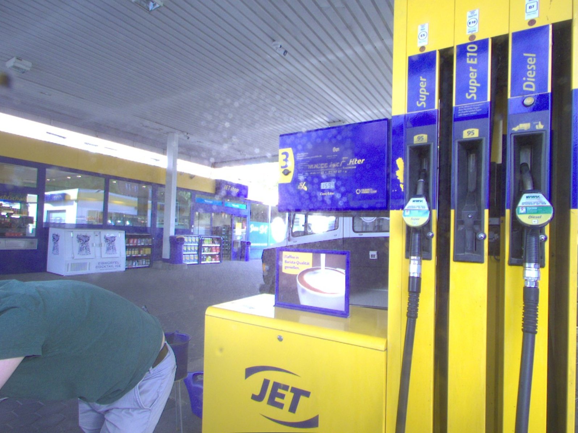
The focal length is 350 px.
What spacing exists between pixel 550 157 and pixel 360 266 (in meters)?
4.35

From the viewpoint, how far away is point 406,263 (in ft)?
16.8

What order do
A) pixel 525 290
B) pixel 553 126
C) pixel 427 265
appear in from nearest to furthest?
pixel 553 126 < pixel 525 290 < pixel 427 265

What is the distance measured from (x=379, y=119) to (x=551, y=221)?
61cm

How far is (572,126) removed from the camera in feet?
3.93

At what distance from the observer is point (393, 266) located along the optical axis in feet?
17.0

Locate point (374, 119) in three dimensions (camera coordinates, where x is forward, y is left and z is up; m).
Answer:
(1.28, -0.31, 0.33)

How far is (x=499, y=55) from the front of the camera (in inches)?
49.4

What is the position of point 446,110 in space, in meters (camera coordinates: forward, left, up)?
(1.15, -0.51, 0.32)

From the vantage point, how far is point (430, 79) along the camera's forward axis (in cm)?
117

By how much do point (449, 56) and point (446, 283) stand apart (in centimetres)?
428

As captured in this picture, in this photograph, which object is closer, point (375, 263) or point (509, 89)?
point (509, 89)

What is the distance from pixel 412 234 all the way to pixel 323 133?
0.50m

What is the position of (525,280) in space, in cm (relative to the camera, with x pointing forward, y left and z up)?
(436, -286, -75)

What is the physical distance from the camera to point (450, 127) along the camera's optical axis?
1.16m

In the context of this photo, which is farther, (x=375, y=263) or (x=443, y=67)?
(x=375, y=263)

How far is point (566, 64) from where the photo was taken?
1197mm

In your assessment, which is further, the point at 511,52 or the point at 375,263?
the point at 375,263

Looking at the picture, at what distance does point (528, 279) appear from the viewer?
437 centimetres

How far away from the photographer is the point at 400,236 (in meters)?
1.48

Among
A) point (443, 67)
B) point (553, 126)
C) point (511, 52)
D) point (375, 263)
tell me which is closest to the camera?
point (511, 52)

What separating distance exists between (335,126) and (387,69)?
27 centimetres

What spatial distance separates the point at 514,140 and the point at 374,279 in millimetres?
4405
